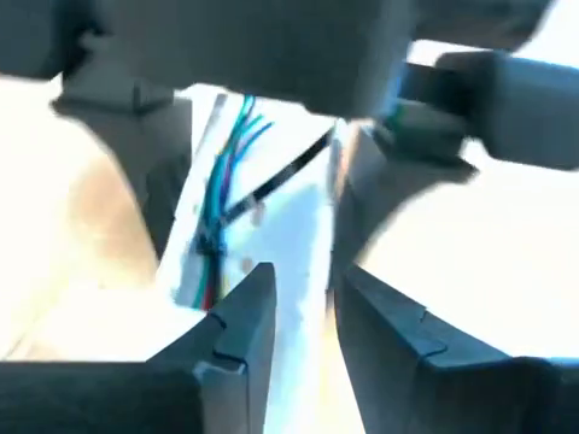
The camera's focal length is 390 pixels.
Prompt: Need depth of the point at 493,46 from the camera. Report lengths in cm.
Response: 9.7 cm

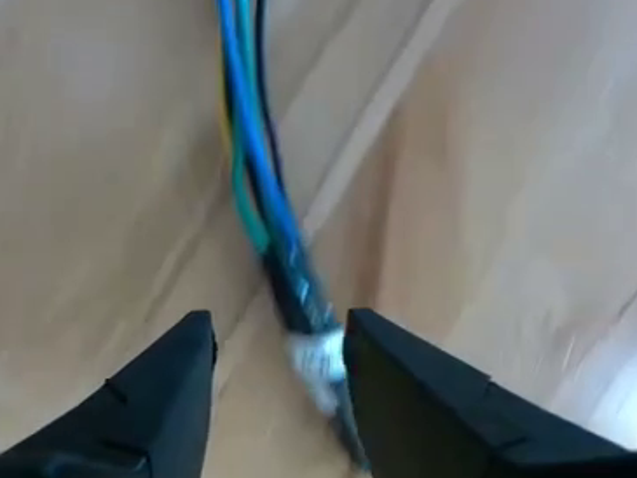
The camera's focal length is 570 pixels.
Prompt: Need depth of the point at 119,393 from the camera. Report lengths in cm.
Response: 6.8 cm

